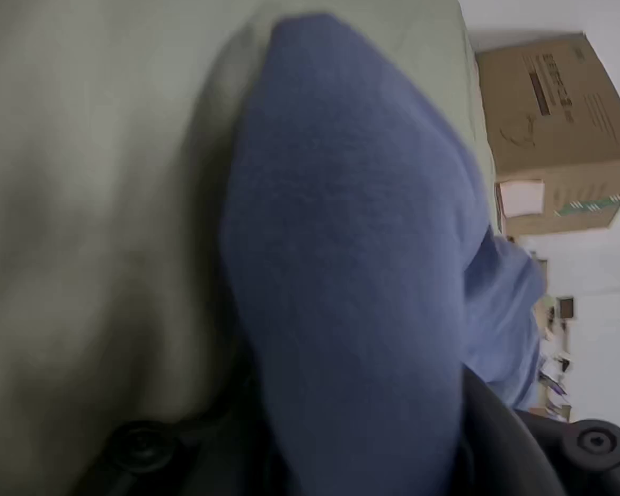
**Question:** Can you tell how far the spot at pixel (512, 11) is from the camera?
**Answer:** Looks like 0.67 m.

**Question:** How far does the spot at pixel (564, 324) lie from the point of view of this shot?
**Answer:** Estimated at 2.18 m.

**Question:** Pick the farther one: the spot at pixel (616, 238) or the spot at pixel (617, 86).
**Answer:** It would be the spot at pixel (616, 238).

**Question:** What distance is the spot at pixel (563, 242) from the camera at?
**Answer:** The spot at pixel (563, 242) sits about 2.23 m away.

**Question:** How far is it from the spot at pixel (617, 86) over to the spot at pixel (198, 59)?
**Answer:** They're about 1.64 m apart.

**Question:** How long would a straight line from the spot at pixel (582, 253) to the spot at pixel (616, 238) be?
**Answer:** roughly 0.39 m

**Question:** Report the depth value at the spot at pixel (582, 253).
**Answer:** 2.14 m.

